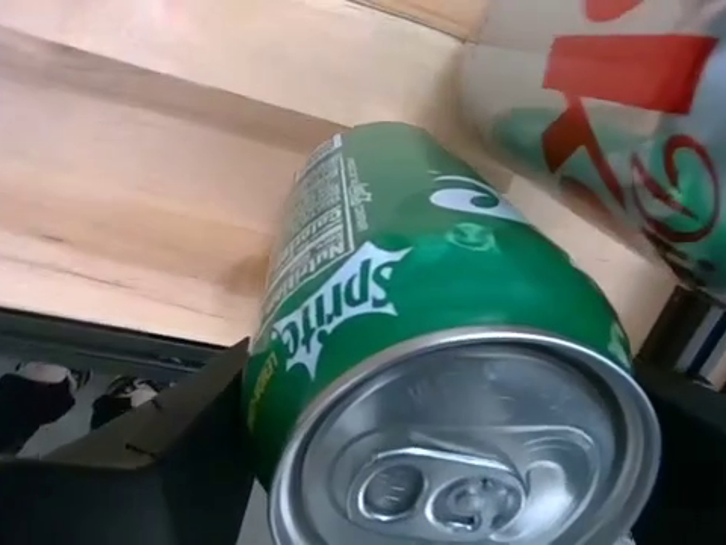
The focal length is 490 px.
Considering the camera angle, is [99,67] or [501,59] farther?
[99,67]

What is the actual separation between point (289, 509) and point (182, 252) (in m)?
0.126

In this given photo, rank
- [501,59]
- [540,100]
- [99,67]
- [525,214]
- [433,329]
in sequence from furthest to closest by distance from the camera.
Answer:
[525,214]
[99,67]
[501,59]
[540,100]
[433,329]

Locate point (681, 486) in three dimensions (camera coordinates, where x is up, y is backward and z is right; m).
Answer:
(-0.032, -0.069, 0.047)

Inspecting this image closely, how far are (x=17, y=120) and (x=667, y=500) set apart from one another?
0.630 ft

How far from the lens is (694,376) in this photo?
0.659 feet

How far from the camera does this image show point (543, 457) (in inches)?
2.79

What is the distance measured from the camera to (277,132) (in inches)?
6.33

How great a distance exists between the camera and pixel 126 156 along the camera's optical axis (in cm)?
16.1

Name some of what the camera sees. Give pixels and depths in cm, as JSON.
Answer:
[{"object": "green Sprite can", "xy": [424, 305], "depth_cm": 6.4}, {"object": "Diet Coke can", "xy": [620, 138], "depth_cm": 7.4}]

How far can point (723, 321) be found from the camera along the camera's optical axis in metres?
0.195

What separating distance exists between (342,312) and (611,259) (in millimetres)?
163

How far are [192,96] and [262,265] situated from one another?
6.1cm

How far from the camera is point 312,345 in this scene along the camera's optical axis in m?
0.069

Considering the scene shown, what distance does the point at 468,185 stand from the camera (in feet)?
0.300

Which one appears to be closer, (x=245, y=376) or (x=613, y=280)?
(x=245, y=376)

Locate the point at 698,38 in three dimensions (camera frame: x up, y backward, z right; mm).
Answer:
(30, -60, 43)

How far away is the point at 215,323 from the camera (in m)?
0.191
